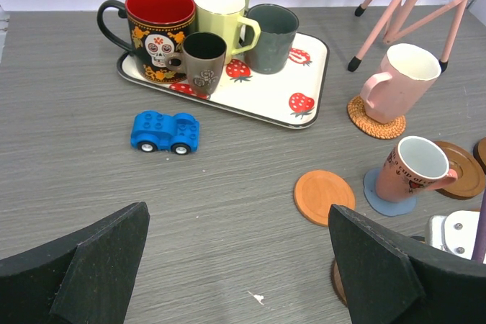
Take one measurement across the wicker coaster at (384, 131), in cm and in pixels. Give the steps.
Physical span ≈ 10.5 cm
Edges: (347, 107), (402, 133)
Apparent span = √((402 - 347)² + (133 - 107)²) = 61 px
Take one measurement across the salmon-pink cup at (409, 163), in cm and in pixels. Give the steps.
Physical span ≈ 7.3 cm
Edges: (401, 139), (419, 192)
Apparent span = √((419 - 401)² + (192 - 139)²) = 56 px
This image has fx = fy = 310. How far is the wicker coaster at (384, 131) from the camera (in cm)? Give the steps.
Distance from the camera = focal length × physical span / apparent span = 310 × 10.5 / 61 = 53.4 cm
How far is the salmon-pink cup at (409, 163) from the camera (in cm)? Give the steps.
Distance from the camera = focal length × physical span / apparent span = 310 × 7.3 / 56 = 40.4 cm
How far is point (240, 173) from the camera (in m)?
0.46
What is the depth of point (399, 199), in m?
0.44
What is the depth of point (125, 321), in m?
0.33
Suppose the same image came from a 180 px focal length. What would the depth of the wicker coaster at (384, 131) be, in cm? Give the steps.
Distance from the camera = focal length × physical span / apparent span = 180 × 10.5 / 61 = 31.0 cm
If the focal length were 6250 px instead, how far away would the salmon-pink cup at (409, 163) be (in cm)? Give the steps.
Distance from the camera = focal length × physical span / apparent span = 6250 × 7.3 / 56 = 814.7 cm
